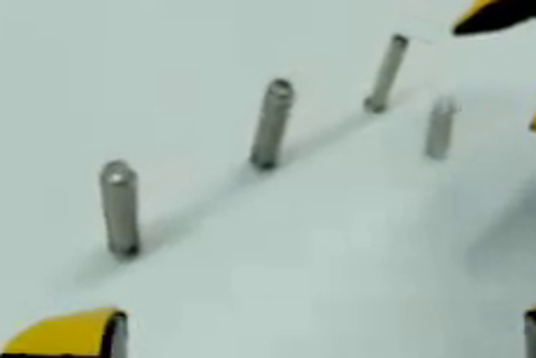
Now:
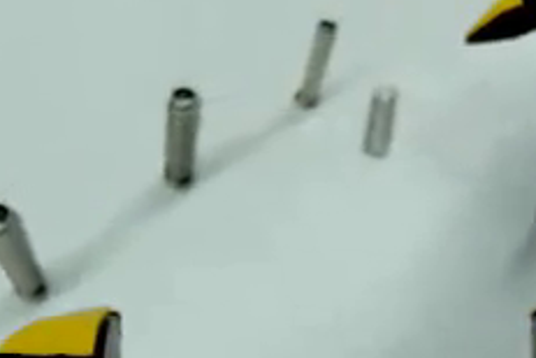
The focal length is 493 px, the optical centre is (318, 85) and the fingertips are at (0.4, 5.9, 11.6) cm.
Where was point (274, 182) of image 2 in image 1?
[347, 173]
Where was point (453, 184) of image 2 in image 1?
[504, 191]
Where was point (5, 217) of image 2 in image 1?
[123, 172]
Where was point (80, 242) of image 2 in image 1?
[172, 209]
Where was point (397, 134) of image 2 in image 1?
[455, 141]
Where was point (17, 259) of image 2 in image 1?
[122, 214]
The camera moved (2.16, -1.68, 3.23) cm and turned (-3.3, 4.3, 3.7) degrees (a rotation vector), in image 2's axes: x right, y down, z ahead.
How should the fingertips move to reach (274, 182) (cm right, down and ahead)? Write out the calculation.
Same point in image 1: (347, 173)
Lens distortion: small
Corrected for the turn = (347, 173) rotated by (3.3, -4.3, -3.7) degrees = (315, 143)
Shift in x = 315 - 274 = 41 px
Pixels from centre = 315 - 318 = -3 px
Depth = (focal length × move right - pixels from centre × move ahead) / shift = (493 × 2.16 - (-3) × 3.23) / 41 = (1064.88 - (-9.69)) / 41 = 1074.57 / 41 = 26.2 cm
Right of the camera = (x - centre x) × depth / focal length = (274 - 318) × 26.2 / 493 = -2.3 cm
Down from the camera = (y - centre y) × depth / focal length = (182 - 85) × 26.2 / 493 = 5.2 cm
From the fingertips = (right, down, depth) - fingertips = (-2.3, 5.2, 26.2) - (0.4, 5.9, 11.6) = (-2.7, -0.7, 14.6) cm
Between the fingers? no
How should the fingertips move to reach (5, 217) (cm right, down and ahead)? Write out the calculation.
Same point in image 1: (123, 172)
Lens distortion: too large to triangulate
Depth by eye ≈ 14.3 cm
Right of the camera ≈ -10.9 cm
Down from the camera ≈ 4.6 cm
From the fingertips = (right, down, depth) - fingertips = (-10.9, 4.6, 14.3) - (0.4, 5.9, 11.6) = (-11.3, -1.3, 2.7) cm
Between the fingers? no
